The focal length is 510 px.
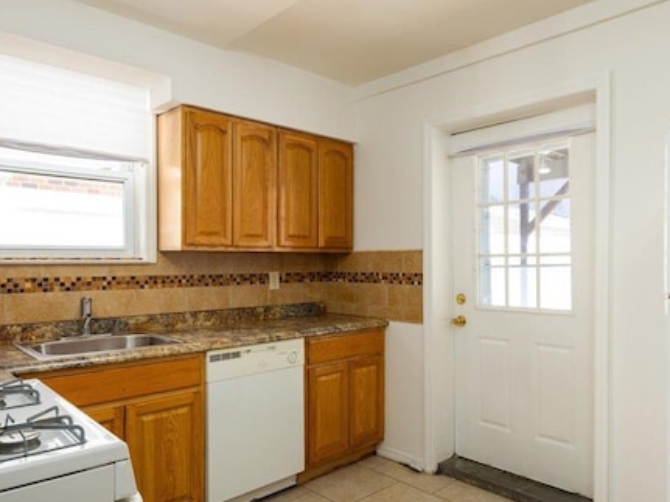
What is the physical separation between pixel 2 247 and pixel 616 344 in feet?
9.71

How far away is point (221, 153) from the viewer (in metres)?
2.93

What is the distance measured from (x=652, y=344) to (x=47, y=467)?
2.35 meters

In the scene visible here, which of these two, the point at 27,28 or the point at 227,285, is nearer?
the point at 27,28

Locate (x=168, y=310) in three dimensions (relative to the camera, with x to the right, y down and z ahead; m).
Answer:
(-0.97, 0.35, 2.98)

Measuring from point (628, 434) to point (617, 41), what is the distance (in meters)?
1.81

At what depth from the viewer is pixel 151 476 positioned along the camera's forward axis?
2241mm

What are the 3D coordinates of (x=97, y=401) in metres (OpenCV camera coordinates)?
(-0.98, 0.62, 2.09)

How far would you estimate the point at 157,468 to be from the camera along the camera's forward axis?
7.43ft

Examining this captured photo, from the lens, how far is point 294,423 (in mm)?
2819

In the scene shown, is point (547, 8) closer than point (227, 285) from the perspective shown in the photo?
Yes

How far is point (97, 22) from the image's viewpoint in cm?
250

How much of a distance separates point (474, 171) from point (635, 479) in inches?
72.1

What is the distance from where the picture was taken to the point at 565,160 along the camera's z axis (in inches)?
111

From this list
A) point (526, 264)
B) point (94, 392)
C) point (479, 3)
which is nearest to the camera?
point (94, 392)

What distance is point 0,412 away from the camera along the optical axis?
52.2 inches

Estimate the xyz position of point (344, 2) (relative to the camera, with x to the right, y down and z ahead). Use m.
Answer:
(0.04, -1.18, 2.49)

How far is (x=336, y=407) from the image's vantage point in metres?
3.07

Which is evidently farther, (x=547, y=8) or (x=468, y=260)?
(x=468, y=260)

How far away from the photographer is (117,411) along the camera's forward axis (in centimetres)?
215

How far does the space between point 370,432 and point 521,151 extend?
1.96 metres

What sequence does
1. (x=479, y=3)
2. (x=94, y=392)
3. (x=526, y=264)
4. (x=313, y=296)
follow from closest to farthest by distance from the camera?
(x=94, y=392)
(x=479, y=3)
(x=526, y=264)
(x=313, y=296)

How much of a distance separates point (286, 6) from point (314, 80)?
1.06 metres
